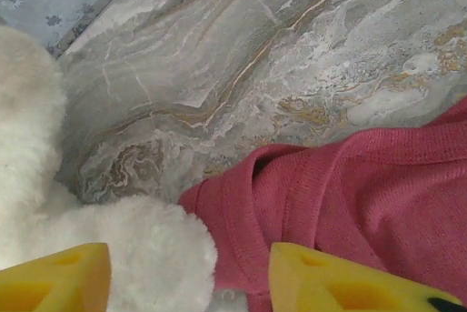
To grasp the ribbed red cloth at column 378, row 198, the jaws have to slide right.
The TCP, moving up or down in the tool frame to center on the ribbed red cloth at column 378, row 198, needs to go 4.6 cm down.
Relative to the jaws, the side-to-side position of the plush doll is 11.1 cm to the left.
